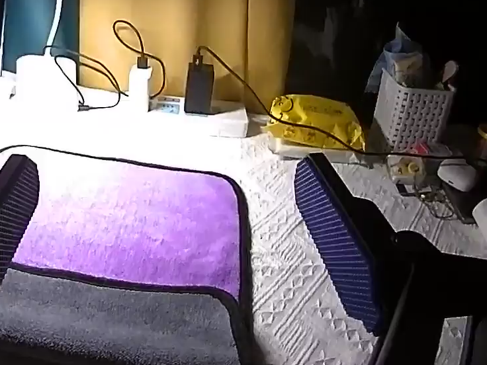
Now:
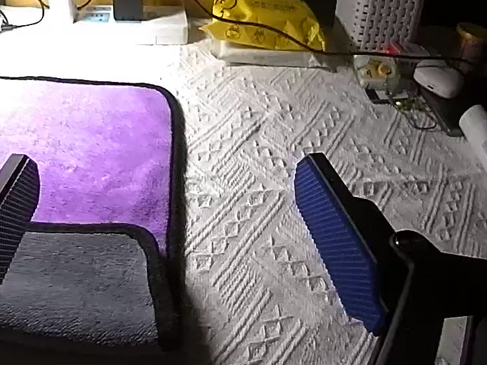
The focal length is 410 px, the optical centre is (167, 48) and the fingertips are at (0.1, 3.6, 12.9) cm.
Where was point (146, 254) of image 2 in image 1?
[227, 309]
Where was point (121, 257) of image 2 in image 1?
[206, 311]
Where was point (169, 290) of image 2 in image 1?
[246, 336]
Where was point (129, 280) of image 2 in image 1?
[214, 328]
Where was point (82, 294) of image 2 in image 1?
[178, 338]
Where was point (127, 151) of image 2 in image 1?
[203, 229]
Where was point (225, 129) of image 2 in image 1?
[281, 215]
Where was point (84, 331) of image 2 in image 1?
[184, 364]
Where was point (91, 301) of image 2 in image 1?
[186, 343]
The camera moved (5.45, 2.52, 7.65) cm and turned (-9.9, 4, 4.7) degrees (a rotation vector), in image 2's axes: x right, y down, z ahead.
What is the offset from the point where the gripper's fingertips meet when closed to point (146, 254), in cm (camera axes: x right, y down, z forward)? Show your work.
Match in image 1: (227, 309)
Lens distortion: too large to triangulate
Depth by eye ≈ 22.8 cm
Right of the camera ≈ -1.3 cm
Down from the camera ≈ 12.6 cm
From the fingertips = (right, down, depth) − fingertips = (-1.3, 12.6, 22.8) − (0.1, 3.6, 12.9) = (-1.4, 9.0, 9.9) cm
Between the fingers? no
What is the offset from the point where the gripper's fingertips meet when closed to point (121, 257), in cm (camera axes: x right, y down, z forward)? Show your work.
Match in image 1: (206, 311)
Lens distortion: too large to triangulate
Depth by eye ≈ 22.9 cm
Right of the camera ≈ -2.9 cm
Down from the camera ≈ 13.0 cm
From the fingertips = (right, down, depth) − fingertips = (-2.9, 13.0, 22.9) − (0.1, 3.6, 12.9) = (-3.0, 9.4, 10.0) cm
Between the fingers? no
